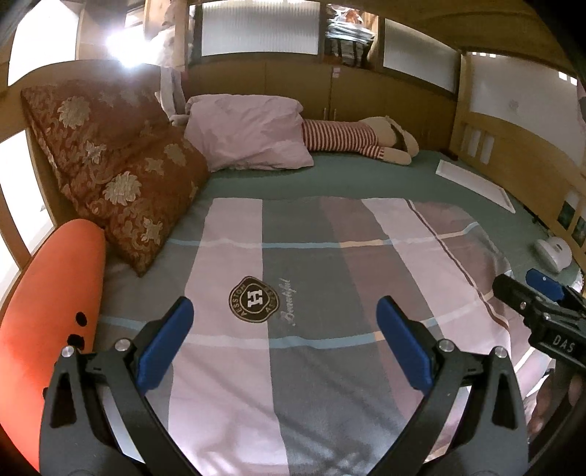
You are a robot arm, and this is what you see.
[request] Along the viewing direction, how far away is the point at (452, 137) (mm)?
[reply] 1263 millimetres
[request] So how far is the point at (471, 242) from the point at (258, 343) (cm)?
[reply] 58.3 centimetres
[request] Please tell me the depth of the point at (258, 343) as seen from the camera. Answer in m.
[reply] 0.271 metres
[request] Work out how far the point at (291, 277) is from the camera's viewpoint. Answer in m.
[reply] 0.369 metres
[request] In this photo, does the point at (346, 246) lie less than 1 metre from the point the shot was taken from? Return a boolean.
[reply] true
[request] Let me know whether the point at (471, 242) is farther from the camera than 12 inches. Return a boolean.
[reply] true
